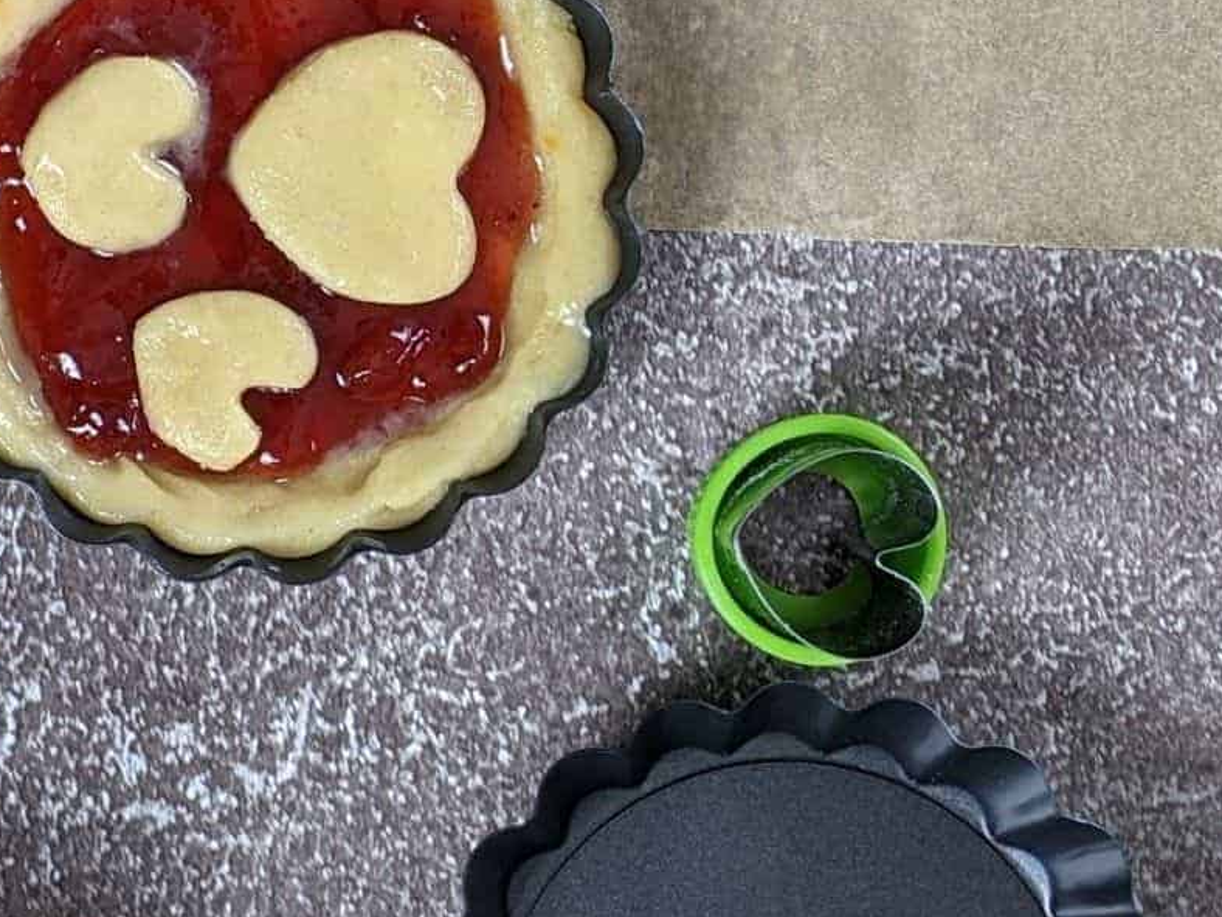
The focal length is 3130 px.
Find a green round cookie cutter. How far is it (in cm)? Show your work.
Location: (883, 531)
Endpoints: (740, 444), (914, 640)
Span in the image = sqrt((914 - 740)^2 + (640 - 444)^2) = 262 px
Actual span ≈ 3.6 cm
Distance from the camera = focal length * actual span / span in the image = 3130 * 3.6 / 262 = 43.0 cm
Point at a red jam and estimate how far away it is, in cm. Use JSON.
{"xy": [219, 242], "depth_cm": 41.5}
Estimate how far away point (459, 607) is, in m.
0.443
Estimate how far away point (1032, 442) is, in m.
0.441
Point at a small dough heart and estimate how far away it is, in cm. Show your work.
Location: (368, 168)
Endpoints: (365, 301), (372, 31)
Span in the image = sqrt((372 - 365)^2 + (301 - 31)^2) = 270 px
Actual span ≈ 3.6 cm
Distance from the camera = focal length * actual span / span in the image = 3130 * 3.6 / 270 = 41.7 cm
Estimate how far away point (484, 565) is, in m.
0.443
